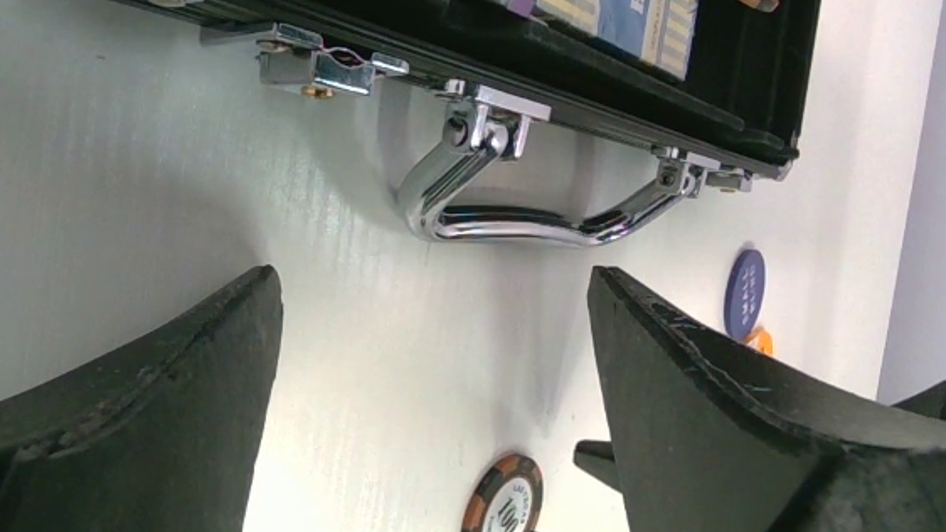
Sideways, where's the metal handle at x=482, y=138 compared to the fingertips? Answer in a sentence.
To line the gripper up with the metal handle at x=482, y=138, it needs to move 1.1 cm to the right.
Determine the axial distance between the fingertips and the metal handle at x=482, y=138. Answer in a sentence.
The gripper's remaining advance to be level with the metal handle at x=482, y=138 is 2.5 cm.
